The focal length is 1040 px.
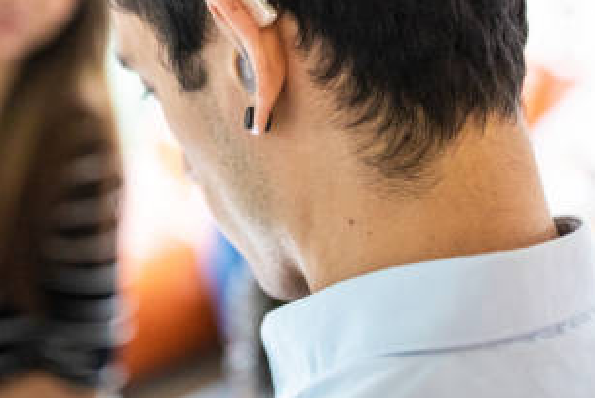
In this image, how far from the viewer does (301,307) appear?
28.9 inches

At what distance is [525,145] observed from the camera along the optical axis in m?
0.74

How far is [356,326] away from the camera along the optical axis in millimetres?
694

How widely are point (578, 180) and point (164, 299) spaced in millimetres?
1310

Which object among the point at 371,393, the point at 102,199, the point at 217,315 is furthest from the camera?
the point at 217,315

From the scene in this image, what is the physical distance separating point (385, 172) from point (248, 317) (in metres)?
1.32

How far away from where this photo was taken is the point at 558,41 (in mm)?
5166

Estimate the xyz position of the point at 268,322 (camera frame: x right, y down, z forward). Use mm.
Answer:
(-22, 92, 783)

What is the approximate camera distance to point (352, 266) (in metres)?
0.73

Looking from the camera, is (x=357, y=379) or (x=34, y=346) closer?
(x=357, y=379)

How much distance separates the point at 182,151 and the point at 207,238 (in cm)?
226

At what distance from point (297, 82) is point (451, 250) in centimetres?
15

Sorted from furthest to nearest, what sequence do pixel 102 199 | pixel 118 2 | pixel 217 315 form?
pixel 217 315 > pixel 102 199 > pixel 118 2

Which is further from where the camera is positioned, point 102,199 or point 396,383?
point 102,199

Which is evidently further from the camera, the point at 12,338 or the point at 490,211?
the point at 12,338

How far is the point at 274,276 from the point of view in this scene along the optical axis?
0.83 meters

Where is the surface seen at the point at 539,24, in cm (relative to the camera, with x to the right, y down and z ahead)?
(120, -87, 513)

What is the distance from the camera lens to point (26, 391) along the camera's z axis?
1.63 metres

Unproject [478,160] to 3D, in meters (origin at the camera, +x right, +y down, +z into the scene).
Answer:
(0.12, -0.03, 0.71)

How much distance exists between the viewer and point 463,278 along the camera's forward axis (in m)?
0.67

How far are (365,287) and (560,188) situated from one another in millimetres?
2635

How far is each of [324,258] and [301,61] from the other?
144 millimetres

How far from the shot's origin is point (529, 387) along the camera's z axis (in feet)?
2.13
